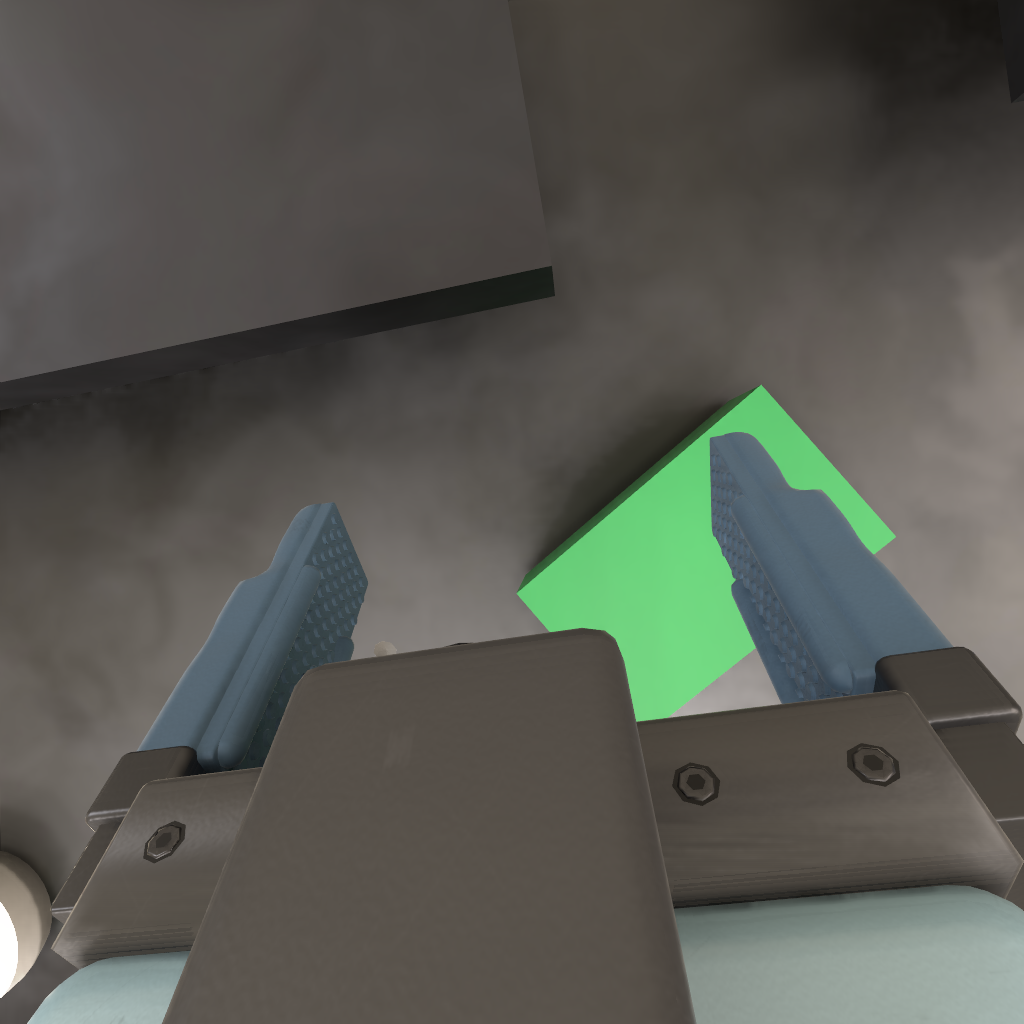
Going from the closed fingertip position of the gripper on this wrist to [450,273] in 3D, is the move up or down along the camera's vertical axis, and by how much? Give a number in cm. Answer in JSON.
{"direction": "up", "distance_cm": 7.2}

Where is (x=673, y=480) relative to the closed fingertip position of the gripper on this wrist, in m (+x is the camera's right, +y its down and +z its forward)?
(0.062, -0.014, 0.088)

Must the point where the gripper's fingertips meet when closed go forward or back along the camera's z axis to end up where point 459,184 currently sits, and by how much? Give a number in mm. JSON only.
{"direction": "forward", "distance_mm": 21}

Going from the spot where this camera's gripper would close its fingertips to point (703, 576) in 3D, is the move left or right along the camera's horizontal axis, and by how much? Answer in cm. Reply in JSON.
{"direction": "right", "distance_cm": 7.5}

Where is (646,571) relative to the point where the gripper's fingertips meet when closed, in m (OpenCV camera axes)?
(0.052, 0.024, 0.091)

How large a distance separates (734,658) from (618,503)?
0.079 meters

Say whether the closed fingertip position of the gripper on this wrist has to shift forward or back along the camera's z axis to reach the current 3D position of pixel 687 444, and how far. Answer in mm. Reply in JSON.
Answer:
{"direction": "forward", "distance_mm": 98}

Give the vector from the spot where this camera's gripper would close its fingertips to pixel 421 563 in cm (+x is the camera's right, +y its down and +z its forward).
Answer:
(-5.0, 2.6, 15.2)

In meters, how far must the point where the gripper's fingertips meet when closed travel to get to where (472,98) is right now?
0.124

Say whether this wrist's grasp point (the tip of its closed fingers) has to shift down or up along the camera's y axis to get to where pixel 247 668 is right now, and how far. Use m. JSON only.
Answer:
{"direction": "down", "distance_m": 0.027}

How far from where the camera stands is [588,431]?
0.298 metres

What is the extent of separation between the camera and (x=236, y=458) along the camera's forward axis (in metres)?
0.317

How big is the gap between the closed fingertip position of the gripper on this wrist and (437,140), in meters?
0.116

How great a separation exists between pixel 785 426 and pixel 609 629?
0.108 metres

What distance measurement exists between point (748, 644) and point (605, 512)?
80 mm

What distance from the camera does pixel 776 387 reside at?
0.287 meters

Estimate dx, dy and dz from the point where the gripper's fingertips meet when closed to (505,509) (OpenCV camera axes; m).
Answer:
(-0.007, -0.002, 0.146)

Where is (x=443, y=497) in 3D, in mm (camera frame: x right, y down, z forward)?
(-35, -7, 307)

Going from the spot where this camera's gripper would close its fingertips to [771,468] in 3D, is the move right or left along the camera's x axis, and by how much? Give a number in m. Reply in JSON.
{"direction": "right", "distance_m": 0.052}

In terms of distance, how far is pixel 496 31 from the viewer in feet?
0.575
